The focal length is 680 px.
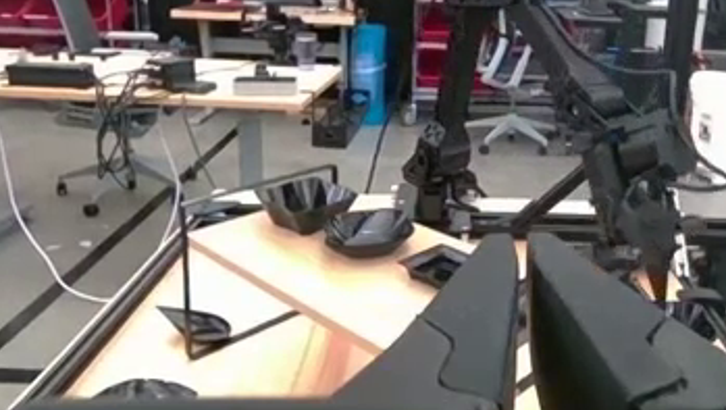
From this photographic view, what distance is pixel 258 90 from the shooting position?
224.0 centimetres

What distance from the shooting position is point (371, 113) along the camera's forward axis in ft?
14.132

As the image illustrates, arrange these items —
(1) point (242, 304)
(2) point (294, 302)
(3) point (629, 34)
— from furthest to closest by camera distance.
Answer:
(3) point (629, 34)
(1) point (242, 304)
(2) point (294, 302)

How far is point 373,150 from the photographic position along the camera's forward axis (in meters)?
3.846

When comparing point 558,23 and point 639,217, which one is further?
point 558,23

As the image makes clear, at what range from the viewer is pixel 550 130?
412.7 centimetres

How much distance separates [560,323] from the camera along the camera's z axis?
0.082 m

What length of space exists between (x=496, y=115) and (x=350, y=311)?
3.820 m

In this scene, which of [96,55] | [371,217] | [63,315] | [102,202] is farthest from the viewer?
[102,202]

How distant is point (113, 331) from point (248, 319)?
0.148 metres

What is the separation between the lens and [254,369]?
2.482ft

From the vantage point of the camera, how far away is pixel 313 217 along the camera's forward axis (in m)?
0.709

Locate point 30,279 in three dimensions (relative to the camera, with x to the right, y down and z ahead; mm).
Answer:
(-1221, 270, 2731)

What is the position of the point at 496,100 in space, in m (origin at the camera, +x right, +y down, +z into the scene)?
(0.855, -0.666, 4.217)

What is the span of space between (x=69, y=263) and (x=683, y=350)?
9.897 ft

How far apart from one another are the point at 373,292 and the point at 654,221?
1.073 feet

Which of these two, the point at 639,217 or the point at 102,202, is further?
the point at 102,202

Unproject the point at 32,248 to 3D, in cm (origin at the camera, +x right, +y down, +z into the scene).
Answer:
(-132.1, 16.7, 296.1)

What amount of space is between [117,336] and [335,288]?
32.8 cm

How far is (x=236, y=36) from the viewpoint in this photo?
14.341 feet

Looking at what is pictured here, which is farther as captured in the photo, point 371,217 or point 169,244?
point 169,244

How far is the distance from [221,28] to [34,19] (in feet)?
3.750

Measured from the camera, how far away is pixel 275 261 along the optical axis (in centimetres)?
66.7
